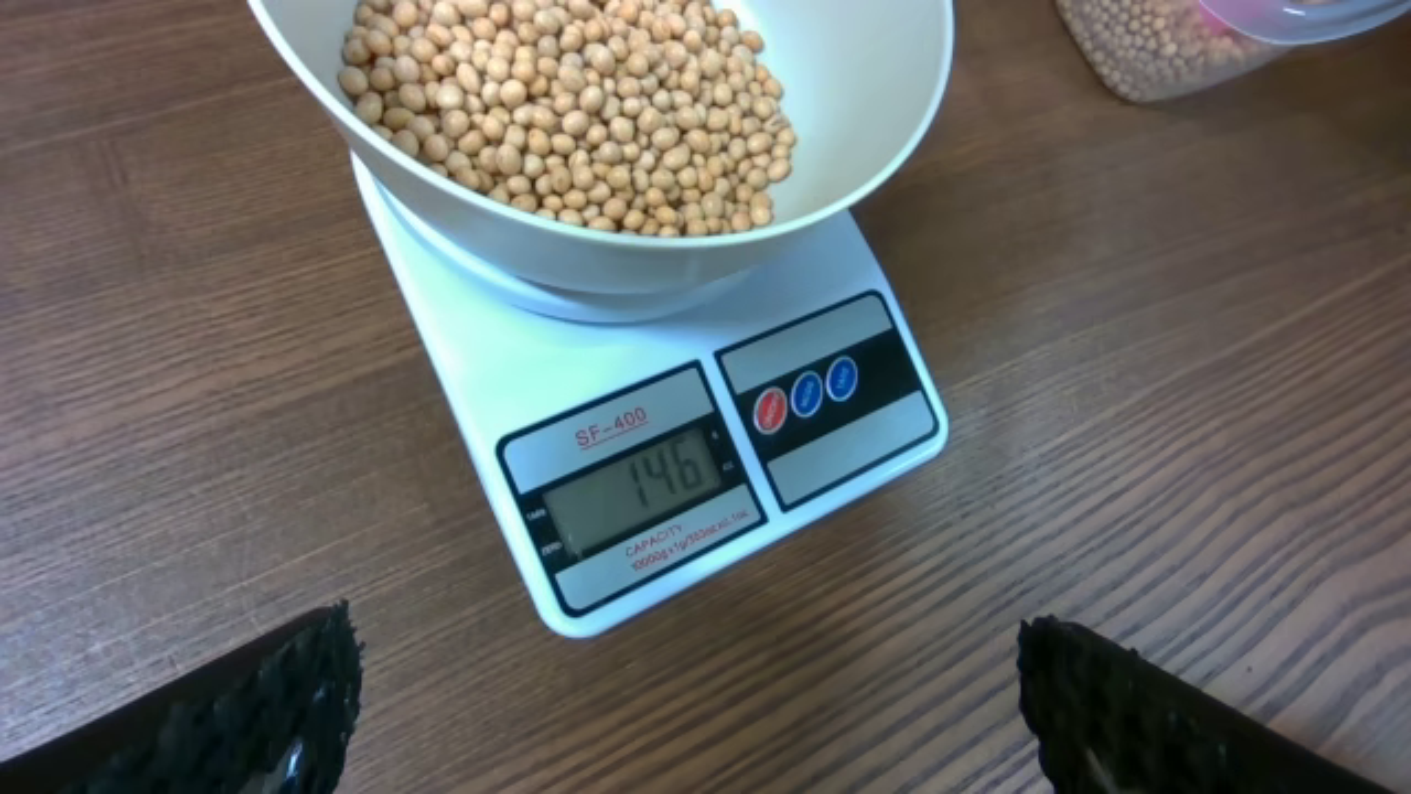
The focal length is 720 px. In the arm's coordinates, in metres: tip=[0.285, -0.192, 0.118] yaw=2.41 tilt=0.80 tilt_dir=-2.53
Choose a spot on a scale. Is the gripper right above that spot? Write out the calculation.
Scale: at (684, 420)
Spot straight below the gripper: (604, 642)
Gap right in the image ≈ 0.020 m
Gap up in the image ≈ 0.066 m
Image right, in the arm's axes = (cos(yaw), sin(yaw)) = (cos(2.41), sin(2.41)) = (-0.744, 0.668)
Image up, in the arm's axes = (-sin(yaw), cos(yaw)) = (-0.668, -0.744)
Move = gap right * image right + gap up * image up = 0.020 * (-0.744, 0.668) + 0.066 * (-0.668, -0.744) = (-0.059, -0.036) m
Target = tip + move = (0.285, -0.192) + (-0.059, -0.036) = (0.226, -0.228) m
Distance to move = sqrt((-0.059)^2 + (-0.036)^2) = 0.069 m
Lined up (within 0.02 m)? 0.069 >= 0.02, so no
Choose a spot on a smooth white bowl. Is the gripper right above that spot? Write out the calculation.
Smooth white bowl: at (854, 56)
Spot straight below the gripper: (604, 642)
Gap right in the image ≈ 0.059 m
Gap up in the image ≈ 0.167 m
Image right, in the arm's axes = (cos(yaw), sin(yaw)) = (cos(2.41), sin(2.41)) = (-0.744, 0.668)
Image up, in the arm's axes = (-sin(yaw), cos(yaw)) = (-0.668, -0.744)
Move = gap right * image right + gap up * image up = 0.059 * (-0.744, 0.668) + 0.167 * (-0.668, -0.744) = (-0.155, -0.085) m
Target = tip + move = (0.285, -0.192) + (-0.155, -0.085) = (0.130, -0.277) m
Distance to move = sqrt((-0.155)^2 + (-0.085)^2) = 0.177 m
Lined up (within 0.02 m)? 0.177 >= 0.02, so no
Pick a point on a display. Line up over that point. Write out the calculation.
Display: at (664, 475)
Spot straight below the gripper: (604, 642)
Gap right in the image ≈ 0.014 m
Gap up in the image ≈ 0.049 m
Image right, in the arm's axes = (cos(yaw), sin(yaw)) = (cos(2.41), sin(2.41)) = (-0.744, 0.668)
Image up, in the arm's axes = (-sin(yaw), cos(yaw)) = (-0.668, -0.744)
Move = gap right * image right + gap up * image up = 0.014 * (-0.744, 0.668) + 0.049 * (-0.668, -0.744) = (-0.043, -0.027) m
Target = tip + move = (0.285, -0.192) + (-0.043, -0.027) = (0.242, -0.219) m
Distance to move = sqrt((-0.043)^2 + (-0.027)^2) = 0.051 m
Already lined up (within 0.02 m)? 0.051 >= 0.02, so no
